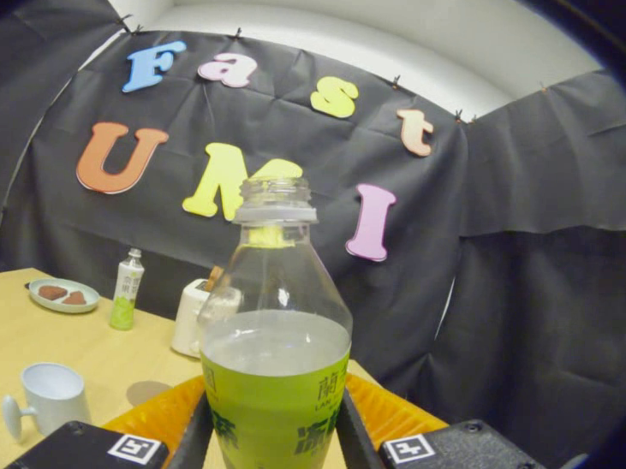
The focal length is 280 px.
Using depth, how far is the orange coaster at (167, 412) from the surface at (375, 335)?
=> 97.4 cm
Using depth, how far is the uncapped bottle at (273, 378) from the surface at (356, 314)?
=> 91.9 cm
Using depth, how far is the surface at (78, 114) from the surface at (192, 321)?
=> 106.0 cm
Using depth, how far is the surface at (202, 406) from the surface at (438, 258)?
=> 106.9 cm
